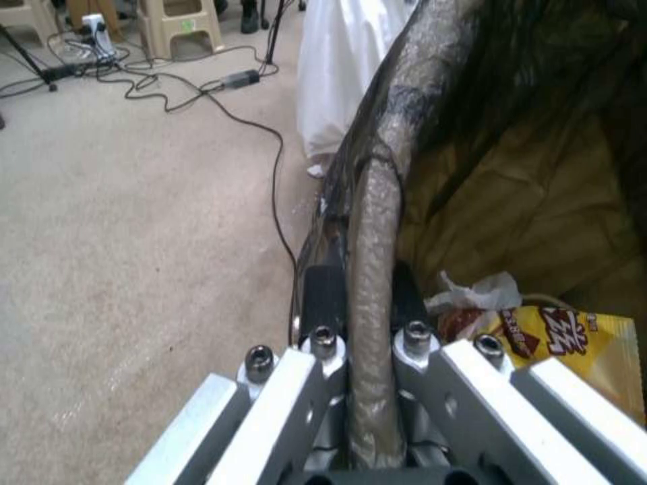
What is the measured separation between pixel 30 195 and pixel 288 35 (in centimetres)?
143.3

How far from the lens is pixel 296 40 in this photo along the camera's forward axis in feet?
5.921

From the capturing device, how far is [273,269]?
704 mm

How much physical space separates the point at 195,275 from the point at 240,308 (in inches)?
4.96

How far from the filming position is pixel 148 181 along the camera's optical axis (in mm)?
904

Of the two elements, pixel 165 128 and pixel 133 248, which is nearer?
pixel 133 248

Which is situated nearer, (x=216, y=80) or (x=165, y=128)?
(x=165, y=128)

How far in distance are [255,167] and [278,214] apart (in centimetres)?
20.1

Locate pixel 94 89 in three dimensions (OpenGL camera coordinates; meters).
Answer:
(-0.919, 0.475, -1.302)

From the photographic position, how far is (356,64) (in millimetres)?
536

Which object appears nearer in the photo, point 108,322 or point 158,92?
point 108,322

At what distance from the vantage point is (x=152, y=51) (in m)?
1.533

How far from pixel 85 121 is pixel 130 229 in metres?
0.585

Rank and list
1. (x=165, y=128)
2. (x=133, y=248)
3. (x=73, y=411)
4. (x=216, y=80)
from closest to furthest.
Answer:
(x=73, y=411) → (x=133, y=248) → (x=165, y=128) → (x=216, y=80)

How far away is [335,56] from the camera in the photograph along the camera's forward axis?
55.4 centimetres

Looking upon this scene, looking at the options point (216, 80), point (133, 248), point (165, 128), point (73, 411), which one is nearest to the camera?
point (73, 411)

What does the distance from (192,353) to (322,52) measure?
0.453m

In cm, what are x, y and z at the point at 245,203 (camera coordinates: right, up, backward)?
(-20.1, 8.5, -85.1)

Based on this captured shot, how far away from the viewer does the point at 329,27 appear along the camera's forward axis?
546 mm

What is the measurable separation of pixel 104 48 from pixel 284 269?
1.425 meters

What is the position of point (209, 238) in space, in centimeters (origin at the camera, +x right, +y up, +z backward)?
(-26.5, 1.4, -76.1)

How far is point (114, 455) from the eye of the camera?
45.6 centimetres

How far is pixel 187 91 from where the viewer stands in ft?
4.289
